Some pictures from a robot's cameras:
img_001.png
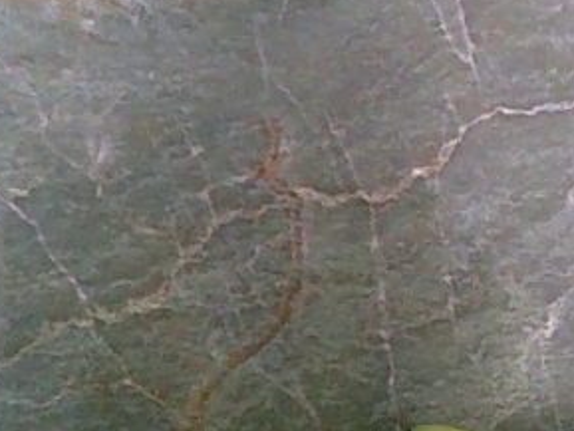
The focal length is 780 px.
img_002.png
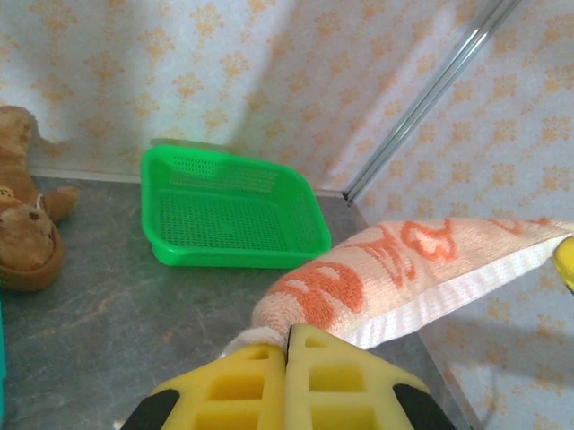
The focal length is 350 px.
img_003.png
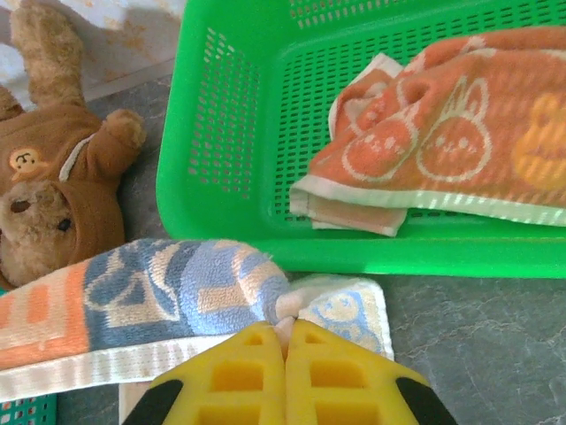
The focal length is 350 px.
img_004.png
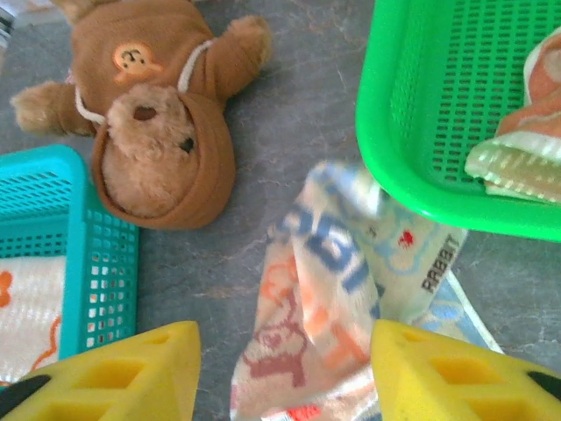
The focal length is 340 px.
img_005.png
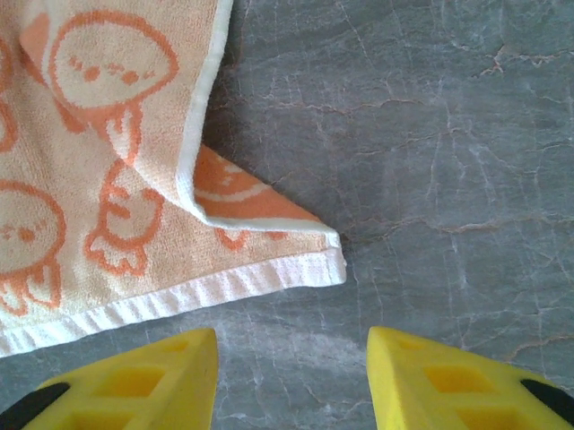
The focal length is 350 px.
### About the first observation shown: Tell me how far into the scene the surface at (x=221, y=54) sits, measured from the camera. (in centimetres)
8.2 centimetres

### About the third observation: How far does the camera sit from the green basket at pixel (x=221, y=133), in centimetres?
28.2 centimetres

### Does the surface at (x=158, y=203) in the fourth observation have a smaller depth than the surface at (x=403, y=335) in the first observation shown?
No

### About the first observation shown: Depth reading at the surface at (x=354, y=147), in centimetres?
8.5 centimetres

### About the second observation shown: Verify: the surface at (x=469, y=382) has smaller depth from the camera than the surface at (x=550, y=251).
No

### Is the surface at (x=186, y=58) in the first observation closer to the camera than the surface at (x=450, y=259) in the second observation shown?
Yes

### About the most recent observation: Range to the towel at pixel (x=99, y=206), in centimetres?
16.7 centimetres

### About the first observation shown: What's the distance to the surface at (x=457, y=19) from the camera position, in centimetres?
8.2 centimetres

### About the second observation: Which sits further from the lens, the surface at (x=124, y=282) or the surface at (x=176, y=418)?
The surface at (x=124, y=282)

